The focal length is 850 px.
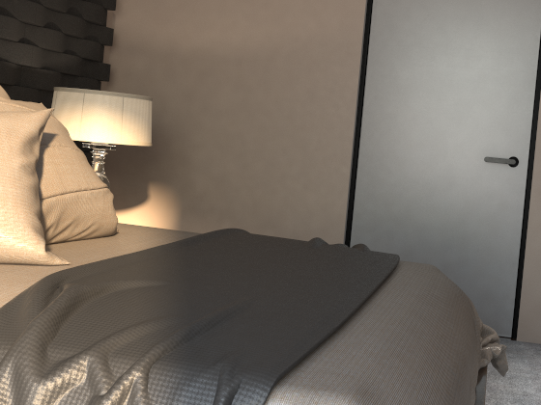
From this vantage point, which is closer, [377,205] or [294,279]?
[294,279]

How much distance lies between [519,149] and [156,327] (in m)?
3.32

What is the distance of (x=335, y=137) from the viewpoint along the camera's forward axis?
15.5 ft

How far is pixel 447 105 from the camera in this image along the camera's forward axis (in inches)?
181

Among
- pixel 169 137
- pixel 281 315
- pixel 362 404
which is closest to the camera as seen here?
pixel 362 404

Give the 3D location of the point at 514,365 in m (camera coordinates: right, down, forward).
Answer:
(1.15, 0.78, 3.95)

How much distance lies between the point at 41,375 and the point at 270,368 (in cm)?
37

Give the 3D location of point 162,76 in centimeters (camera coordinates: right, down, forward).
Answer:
(-61, -73, 499)

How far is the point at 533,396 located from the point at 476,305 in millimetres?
1171

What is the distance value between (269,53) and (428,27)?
91cm

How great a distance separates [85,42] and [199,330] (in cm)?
334

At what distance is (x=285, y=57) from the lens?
4782 millimetres

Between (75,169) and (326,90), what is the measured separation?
2.44 metres

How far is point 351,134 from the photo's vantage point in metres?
4.69

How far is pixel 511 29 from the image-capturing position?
4468 millimetres

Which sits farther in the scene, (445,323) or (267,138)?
(267,138)

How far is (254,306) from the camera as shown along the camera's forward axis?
1.77 m

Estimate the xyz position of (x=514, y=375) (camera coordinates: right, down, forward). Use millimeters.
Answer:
(1098, 787, 3769)

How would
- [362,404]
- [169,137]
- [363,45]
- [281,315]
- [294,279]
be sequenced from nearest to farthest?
[362,404], [281,315], [294,279], [363,45], [169,137]

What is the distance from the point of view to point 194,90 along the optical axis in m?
4.94

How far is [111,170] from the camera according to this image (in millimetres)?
5107

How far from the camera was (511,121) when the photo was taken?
4.50m

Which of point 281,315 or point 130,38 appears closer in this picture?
point 281,315
